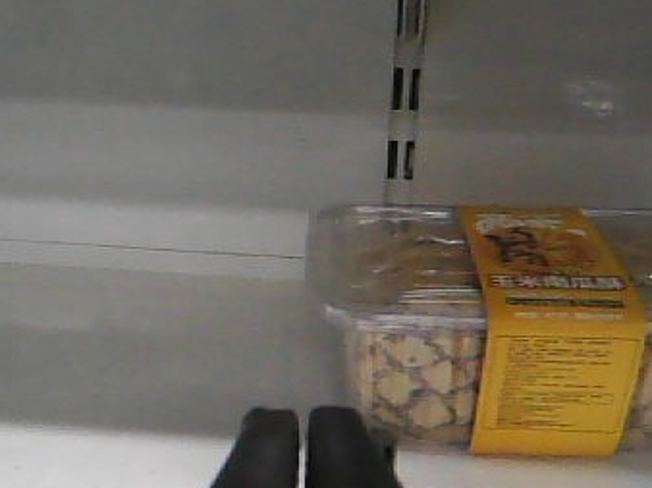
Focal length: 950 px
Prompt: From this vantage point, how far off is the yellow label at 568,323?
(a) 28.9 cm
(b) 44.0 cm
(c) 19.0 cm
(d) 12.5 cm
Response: b

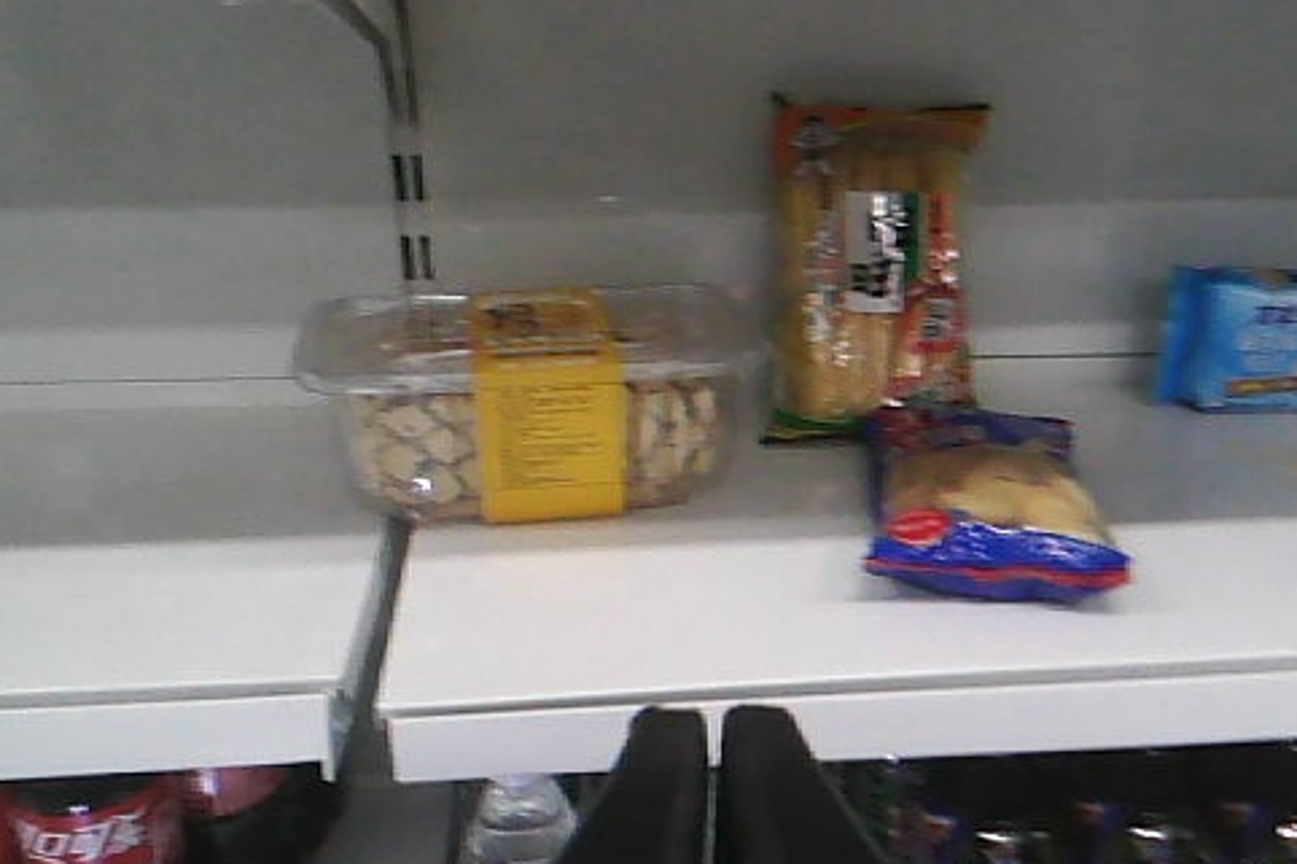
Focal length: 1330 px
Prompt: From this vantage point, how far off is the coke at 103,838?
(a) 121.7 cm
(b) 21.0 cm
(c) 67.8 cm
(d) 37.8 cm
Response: c

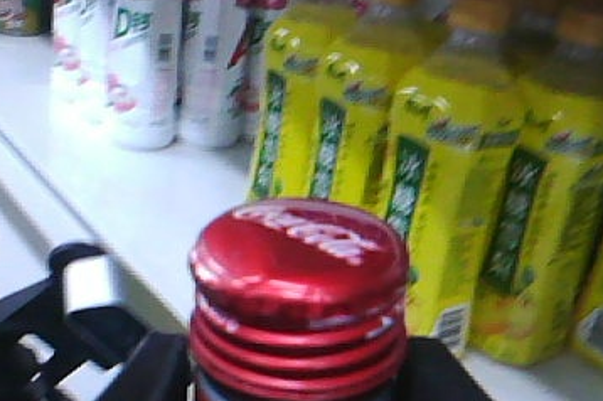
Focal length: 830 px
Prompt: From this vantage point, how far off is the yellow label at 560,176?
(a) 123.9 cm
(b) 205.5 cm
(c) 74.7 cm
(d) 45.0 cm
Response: d

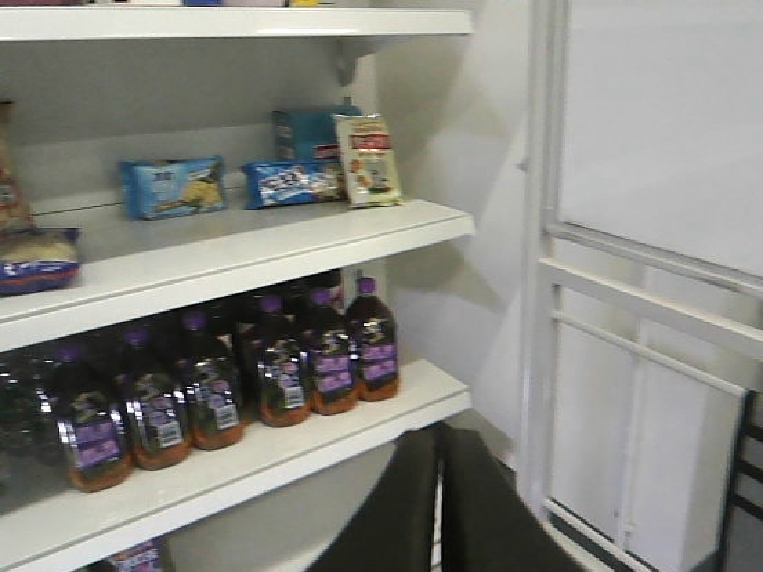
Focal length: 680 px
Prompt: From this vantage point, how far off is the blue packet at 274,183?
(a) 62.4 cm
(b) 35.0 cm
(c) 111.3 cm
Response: c

